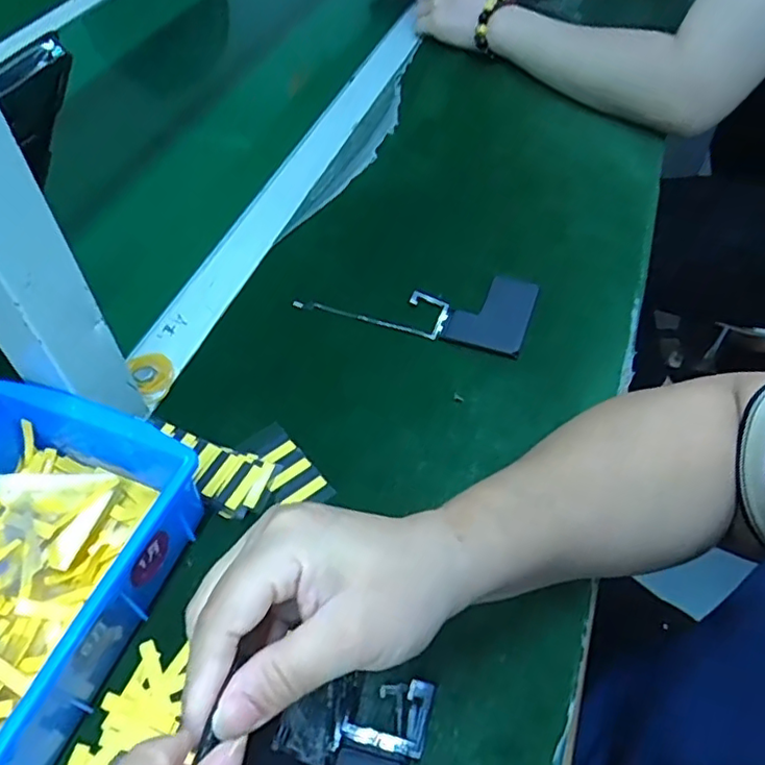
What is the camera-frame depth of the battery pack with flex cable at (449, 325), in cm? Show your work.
Opposite edges: (293, 301), (520, 349)
Physical span across the line of sight ≈ 17.8 cm
Apparent span = sqrt((520 - 293)^2 + (349 - 301)^2) = 232 px
Focal length ≈ 630 px
Distance = focal length * physical span / apparent span = 630 * 17.8 / 232 = 48.3 cm
